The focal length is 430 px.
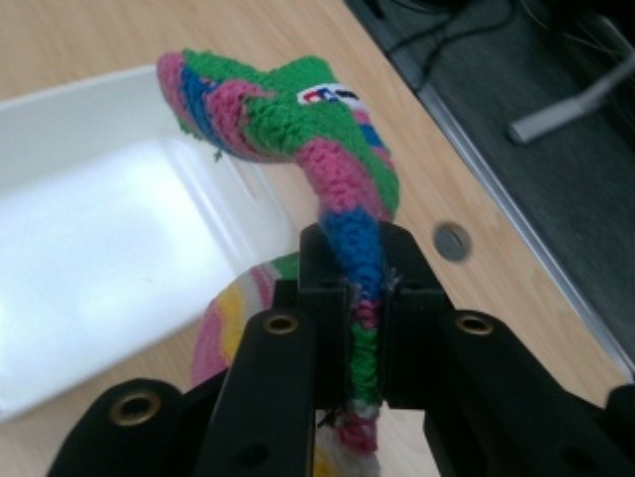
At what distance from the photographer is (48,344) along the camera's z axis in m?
0.34

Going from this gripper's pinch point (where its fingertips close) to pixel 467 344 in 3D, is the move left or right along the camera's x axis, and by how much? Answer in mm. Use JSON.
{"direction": "right", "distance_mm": 17}

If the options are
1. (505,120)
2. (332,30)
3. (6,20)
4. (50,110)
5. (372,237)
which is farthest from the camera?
(505,120)

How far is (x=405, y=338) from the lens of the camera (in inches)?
3.13

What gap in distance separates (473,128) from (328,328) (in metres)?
1.51

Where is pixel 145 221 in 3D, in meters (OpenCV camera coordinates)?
(-0.161, -0.016, 0.400)

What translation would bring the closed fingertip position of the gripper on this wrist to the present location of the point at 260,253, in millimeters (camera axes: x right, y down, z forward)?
(-62, 8, 306)

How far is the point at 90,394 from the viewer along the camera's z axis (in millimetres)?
340

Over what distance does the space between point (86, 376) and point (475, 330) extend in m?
0.36

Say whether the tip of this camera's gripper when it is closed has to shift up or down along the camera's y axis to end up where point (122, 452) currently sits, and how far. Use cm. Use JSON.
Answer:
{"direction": "down", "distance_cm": 1.9}

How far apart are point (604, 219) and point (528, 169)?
306mm

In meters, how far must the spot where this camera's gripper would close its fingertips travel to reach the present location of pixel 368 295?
0.03

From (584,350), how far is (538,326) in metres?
0.06

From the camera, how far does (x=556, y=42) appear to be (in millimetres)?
1737

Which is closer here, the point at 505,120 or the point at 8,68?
the point at 8,68

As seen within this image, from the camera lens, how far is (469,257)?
1.613 feet

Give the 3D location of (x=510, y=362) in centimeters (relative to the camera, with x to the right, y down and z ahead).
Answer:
(2.8, 1.8, 6.3)

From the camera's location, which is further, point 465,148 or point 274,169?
point 465,148

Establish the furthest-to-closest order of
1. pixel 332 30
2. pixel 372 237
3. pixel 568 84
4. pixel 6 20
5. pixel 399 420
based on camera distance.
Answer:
pixel 568 84 → pixel 332 30 → pixel 6 20 → pixel 399 420 → pixel 372 237

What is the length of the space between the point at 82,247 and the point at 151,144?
121mm

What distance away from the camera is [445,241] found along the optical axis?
49.0cm

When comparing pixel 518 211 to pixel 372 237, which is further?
pixel 518 211

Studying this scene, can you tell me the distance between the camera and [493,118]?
1487mm

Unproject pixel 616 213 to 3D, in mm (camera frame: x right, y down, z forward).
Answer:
(1017, -85, 1482)

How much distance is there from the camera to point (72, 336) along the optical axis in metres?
0.35

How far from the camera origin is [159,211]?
0.41 metres

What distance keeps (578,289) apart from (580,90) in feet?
2.72
